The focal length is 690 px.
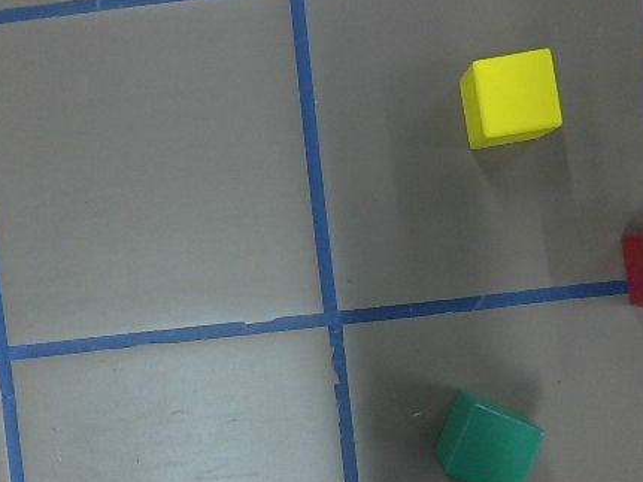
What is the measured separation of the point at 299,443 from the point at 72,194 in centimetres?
23.8

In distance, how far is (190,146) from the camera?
0.486 m

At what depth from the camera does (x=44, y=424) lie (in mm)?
483

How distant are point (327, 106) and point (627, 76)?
20.7cm

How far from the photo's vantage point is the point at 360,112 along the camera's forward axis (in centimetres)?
48.7

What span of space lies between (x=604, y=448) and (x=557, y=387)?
55 mm

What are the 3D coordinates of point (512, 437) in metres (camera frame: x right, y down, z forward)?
(0.120, 0.124, 0.433)

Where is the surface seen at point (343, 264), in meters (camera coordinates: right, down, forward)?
(0.016, 0.017, 0.485)

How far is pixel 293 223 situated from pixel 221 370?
0.380 feet

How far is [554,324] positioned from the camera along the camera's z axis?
48.5 centimetres

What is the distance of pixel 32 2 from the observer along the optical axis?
487 mm

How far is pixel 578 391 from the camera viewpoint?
0.484 m

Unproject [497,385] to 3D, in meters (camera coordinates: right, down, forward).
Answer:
(0.123, 0.101, 0.484)

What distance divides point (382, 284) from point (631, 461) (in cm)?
21.5

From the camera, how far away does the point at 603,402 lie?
484 millimetres

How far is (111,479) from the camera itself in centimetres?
48.2

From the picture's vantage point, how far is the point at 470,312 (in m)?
0.485

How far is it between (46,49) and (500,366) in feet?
1.270
